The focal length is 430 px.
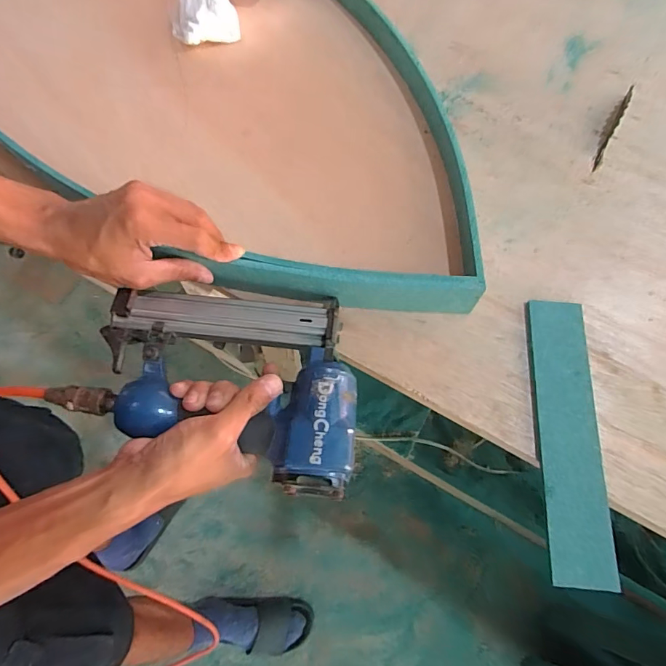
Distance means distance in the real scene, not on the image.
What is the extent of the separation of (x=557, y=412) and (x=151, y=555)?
1.043m

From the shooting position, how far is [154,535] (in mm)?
1030

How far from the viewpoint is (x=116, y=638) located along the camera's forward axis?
1.849ft

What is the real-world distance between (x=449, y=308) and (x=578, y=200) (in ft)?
0.693

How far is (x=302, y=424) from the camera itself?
1.092ft

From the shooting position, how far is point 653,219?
457 mm

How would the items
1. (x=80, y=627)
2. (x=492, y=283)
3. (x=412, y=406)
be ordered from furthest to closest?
1. (x=412, y=406)
2. (x=80, y=627)
3. (x=492, y=283)

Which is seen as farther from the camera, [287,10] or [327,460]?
[287,10]

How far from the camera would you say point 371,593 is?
3.339 feet

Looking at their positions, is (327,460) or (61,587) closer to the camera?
(327,460)

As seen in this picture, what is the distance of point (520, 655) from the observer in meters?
0.953

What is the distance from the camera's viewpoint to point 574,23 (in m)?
0.568

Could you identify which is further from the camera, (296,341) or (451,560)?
(451,560)

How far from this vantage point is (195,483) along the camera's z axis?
315 millimetres

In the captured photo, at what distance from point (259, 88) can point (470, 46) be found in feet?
0.924

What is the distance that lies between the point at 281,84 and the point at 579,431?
0.494 metres

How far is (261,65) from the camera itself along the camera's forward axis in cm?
52.7

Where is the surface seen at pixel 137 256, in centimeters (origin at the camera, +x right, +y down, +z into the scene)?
(-16.2, -6.3, 35.4)

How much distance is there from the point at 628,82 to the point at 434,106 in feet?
0.939

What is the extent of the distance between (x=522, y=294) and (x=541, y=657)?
3.038ft

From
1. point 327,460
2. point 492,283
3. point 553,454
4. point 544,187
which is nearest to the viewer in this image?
point 327,460

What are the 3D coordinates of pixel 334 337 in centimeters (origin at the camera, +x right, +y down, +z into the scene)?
(0.1, 0.4, 37.8)

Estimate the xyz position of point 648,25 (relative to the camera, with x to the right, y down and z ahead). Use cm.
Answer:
(42.3, -41.3, 57.5)
